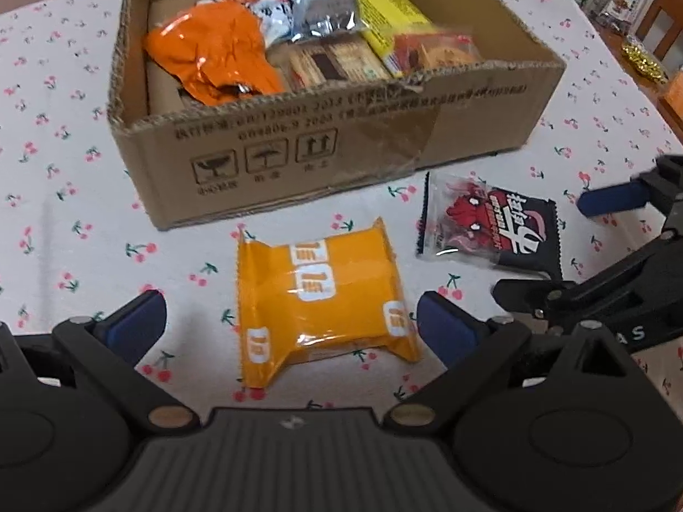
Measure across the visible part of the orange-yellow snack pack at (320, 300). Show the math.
Actual size ≈ 7.0 cm
Edge pixels: (239, 314), (400, 287)
Size in pixels = √((400 − 239)² + (314 − 287)²) = 163 px
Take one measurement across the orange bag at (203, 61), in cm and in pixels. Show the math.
Actual size ≈ 6.3 cm
Edge pixels: (171, 74), (263, 38)
Size in pixels = √((263 − 171)² + (74 − 38)²) = 99 px
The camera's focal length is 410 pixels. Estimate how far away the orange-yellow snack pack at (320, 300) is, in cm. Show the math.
Distance = focal length × actual size / size in pixels = 410 × 7.0 / 163 = 17.6 cm
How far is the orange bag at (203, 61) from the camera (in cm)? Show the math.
Distance = focal length × actual size / size in pixels = 410 × 6.3 / 99 = 26.1 cm
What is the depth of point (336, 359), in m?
0.18
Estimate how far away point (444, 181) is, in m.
0.23
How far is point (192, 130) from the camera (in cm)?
15.9
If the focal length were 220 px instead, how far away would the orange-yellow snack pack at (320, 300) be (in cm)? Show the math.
Distance = focal length × actual size / size in pixels = 220 × 7.0 / 163 = 9.4 cm
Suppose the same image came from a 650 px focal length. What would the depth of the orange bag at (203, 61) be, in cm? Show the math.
Distance = focal length × actual size / size in pixels = 650 × 6.3 / 99 = 41.4 cm
